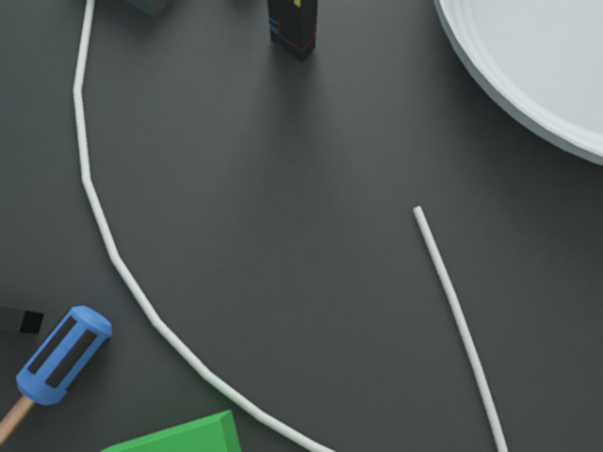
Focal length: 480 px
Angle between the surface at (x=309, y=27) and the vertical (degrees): 0
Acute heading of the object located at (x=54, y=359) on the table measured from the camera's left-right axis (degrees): 55
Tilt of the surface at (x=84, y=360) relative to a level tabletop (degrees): 68
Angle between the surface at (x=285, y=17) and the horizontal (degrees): 90
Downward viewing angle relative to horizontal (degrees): 75
